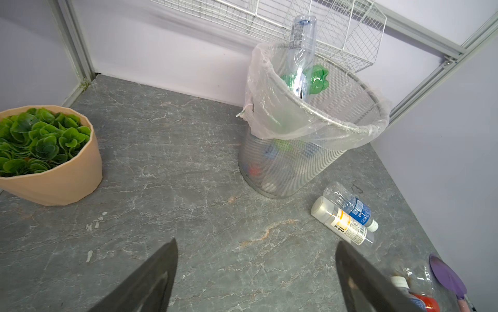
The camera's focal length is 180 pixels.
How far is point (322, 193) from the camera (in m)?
0.556
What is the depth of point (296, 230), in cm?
45.3
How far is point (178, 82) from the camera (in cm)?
60.8
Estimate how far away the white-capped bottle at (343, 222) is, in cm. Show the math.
Physical span ~ 5.6 cm
Edge pixels: (336, 233), (349, 215)
Apparent span = sqrt((349 - 336)**2 + (233 - 215)**2) = 22 px
Depth = focal length * physical span / apparent span = 180 * 5.6 / 22 = 45.8 cm
